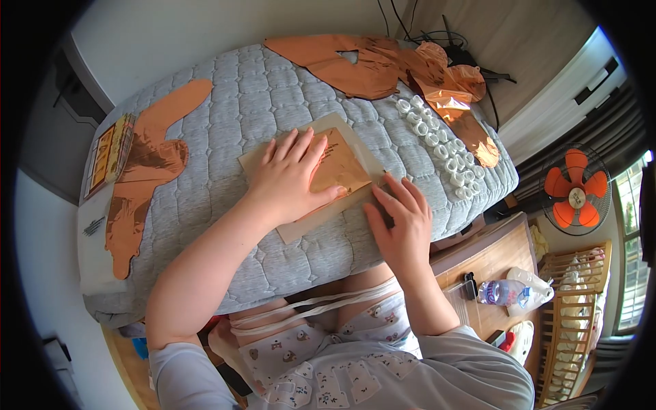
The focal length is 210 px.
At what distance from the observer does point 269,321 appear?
433 millimetres

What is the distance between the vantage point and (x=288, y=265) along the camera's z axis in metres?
0.281

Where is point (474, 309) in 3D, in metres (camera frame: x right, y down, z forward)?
(0.561, 0.396, 0.585)

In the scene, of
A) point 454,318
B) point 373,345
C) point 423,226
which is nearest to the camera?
point 423,226

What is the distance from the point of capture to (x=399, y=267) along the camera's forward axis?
27.4 centimetres

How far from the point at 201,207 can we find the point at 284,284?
0.582 ft

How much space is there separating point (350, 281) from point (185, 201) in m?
0.477

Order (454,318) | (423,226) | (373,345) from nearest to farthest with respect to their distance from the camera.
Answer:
(423,226)
(454,318)
(373,345)

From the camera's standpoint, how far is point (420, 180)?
339 millimetres

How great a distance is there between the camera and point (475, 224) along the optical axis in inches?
36.59

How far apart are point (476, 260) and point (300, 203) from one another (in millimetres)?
764

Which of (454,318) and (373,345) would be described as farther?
(373,345)

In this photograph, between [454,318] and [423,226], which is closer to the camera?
[423,226]

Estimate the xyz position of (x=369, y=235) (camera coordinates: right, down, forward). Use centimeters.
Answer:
(6.2, 4.5, 30.6)

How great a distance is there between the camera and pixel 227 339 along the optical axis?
1.529 ft

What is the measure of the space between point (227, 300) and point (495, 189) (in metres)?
0.572

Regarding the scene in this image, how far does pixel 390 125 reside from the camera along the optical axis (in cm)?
36.8

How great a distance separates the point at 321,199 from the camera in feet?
0.952

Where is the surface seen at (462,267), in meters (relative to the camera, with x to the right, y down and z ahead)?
(0.506, 0.232, 0.644)

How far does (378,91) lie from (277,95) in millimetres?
207

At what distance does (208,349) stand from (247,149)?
1.978ft

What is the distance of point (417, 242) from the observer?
0.870 feet
